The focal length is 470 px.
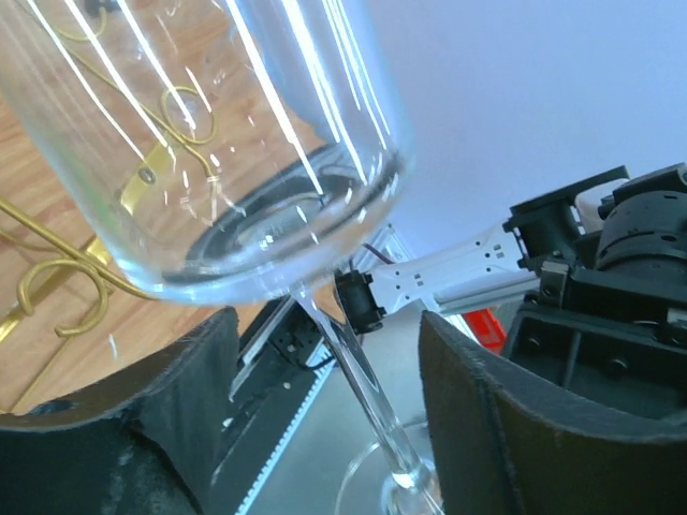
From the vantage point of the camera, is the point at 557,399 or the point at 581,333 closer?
the point at 557,399

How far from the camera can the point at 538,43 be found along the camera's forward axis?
2.226 feet

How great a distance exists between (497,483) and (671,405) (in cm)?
12.5

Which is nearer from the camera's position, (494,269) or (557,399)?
(557,399)

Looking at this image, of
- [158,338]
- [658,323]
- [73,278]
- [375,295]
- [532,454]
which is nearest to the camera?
[532,454]

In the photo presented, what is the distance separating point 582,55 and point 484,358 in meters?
0.713

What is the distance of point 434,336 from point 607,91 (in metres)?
0.710

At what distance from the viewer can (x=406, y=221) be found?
954 millimetres

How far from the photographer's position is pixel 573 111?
71.1 centimetres

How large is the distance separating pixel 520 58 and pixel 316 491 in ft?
2.292

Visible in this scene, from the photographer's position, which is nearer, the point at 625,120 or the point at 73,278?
the point at 73,278

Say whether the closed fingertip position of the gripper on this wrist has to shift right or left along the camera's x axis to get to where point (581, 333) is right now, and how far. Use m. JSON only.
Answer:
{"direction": "right", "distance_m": 0.095}

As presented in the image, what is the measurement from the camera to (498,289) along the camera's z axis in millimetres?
935

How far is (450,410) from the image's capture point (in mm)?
106

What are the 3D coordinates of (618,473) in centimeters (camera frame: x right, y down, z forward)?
(3.0, 2.3, 5.0)

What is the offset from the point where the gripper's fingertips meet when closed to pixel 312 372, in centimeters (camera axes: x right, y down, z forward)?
(-4.2, 15.7, 55.7)

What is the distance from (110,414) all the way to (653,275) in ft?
0.696

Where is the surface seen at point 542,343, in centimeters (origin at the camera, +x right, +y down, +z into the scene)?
(7.8, 3.4, 18.3)

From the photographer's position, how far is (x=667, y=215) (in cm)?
23.6

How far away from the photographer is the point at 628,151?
0.712m

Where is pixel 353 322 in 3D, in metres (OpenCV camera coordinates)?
(0.013, 0.090, 0.643)

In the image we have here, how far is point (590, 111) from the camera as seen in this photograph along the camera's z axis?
70.2cm

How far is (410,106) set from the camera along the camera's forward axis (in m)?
0.813

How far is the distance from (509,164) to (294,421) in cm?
54.5

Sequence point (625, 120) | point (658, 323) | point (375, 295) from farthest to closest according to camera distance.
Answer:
point (625, 120)
point (375, 295)
point (658, 323)

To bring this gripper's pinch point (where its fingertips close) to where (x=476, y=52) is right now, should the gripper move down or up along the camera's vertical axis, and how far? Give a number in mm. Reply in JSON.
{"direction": "up", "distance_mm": 335}

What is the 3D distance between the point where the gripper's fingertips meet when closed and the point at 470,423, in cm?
6.8
